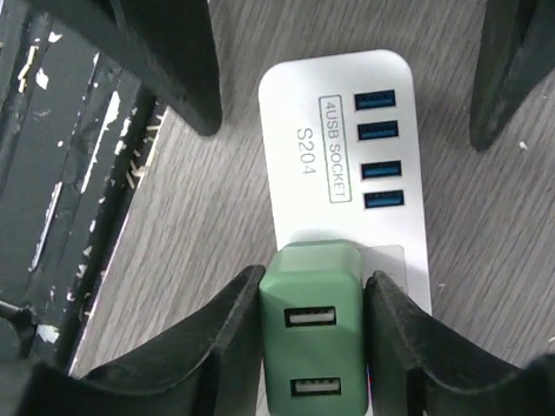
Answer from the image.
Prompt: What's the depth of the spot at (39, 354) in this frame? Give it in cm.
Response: around 21.8 cm

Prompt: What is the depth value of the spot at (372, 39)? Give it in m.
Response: around 0.182 m

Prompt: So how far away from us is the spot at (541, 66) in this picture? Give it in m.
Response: around 0.114 m

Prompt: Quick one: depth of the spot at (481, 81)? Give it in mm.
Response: around 141 mm

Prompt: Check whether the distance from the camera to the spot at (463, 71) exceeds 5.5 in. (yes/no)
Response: yes

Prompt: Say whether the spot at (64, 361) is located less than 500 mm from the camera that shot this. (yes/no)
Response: yes

